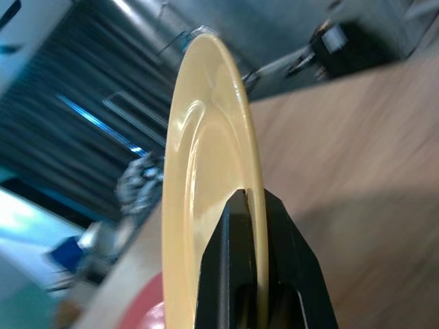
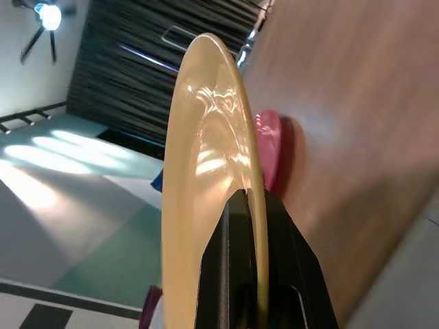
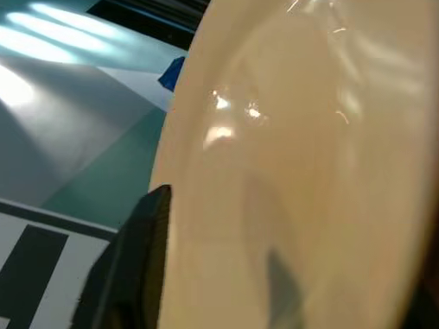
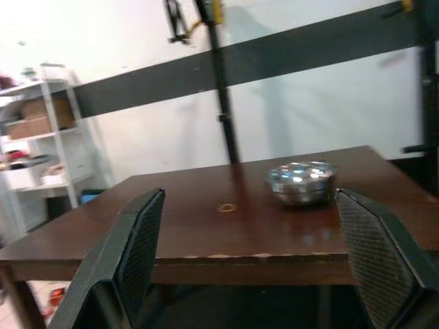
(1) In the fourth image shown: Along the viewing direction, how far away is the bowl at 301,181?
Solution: 56.0 cm from the camera.
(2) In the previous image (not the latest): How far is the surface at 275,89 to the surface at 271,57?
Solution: Close to 1.7 cm.
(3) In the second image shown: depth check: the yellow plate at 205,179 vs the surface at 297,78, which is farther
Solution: The surface at 297,78 is the farther one.
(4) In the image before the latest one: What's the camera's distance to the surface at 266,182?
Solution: Estimated at 14.6 cm.
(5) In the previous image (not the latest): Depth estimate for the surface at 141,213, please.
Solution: The depth is 9.1 cm.
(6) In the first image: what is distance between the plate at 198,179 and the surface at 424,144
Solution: roughly 15.8 cm
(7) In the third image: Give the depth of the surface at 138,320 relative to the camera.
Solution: Roughly 6.8 cm.
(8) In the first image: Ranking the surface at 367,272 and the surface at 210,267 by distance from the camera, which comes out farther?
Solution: The surface at 367,272, I'd say.
